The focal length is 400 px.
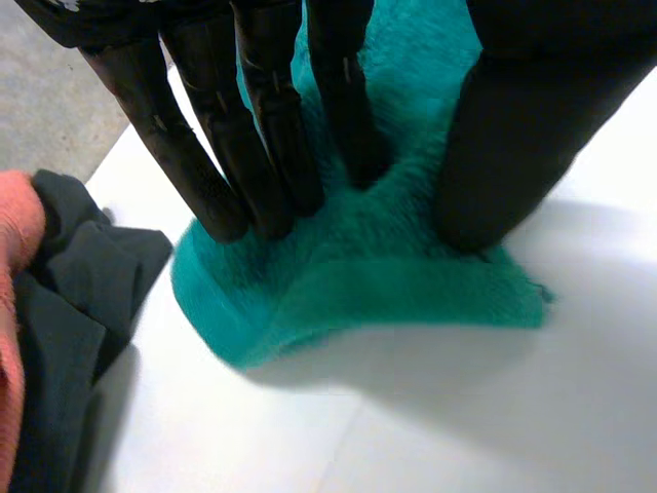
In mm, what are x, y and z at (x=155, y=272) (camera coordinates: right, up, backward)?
(-106, -14, -244)

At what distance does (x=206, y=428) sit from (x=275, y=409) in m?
0.03

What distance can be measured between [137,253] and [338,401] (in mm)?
170

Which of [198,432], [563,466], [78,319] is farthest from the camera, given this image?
[78,319]

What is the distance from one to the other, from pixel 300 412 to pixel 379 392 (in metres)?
0.03

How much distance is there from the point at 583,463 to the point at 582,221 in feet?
0.23

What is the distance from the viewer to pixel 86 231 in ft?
0.82

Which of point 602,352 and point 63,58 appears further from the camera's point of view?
point 63,58

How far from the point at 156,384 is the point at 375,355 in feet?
0.37

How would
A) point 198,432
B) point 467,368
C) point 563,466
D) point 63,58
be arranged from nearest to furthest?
point 563,466
point 467,368
point 198,432
point 63,58

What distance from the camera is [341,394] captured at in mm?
138

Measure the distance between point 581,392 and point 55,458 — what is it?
0.19 metres

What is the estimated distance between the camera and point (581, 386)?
10.8 centimetres

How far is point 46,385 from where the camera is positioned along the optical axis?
17.3 centimetres

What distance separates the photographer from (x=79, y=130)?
51.9 centimetres

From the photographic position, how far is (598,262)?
12.0 cm

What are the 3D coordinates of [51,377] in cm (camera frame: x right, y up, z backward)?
(-12.2, -5.6, -17.6)

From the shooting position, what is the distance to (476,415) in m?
0.12

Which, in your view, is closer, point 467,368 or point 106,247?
point 467,368

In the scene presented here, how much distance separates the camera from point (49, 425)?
0.17m

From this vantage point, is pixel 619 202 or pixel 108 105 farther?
pixel 108 105

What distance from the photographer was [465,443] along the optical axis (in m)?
0.11

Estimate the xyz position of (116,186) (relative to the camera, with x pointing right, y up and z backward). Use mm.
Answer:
(-223, 66, -419)
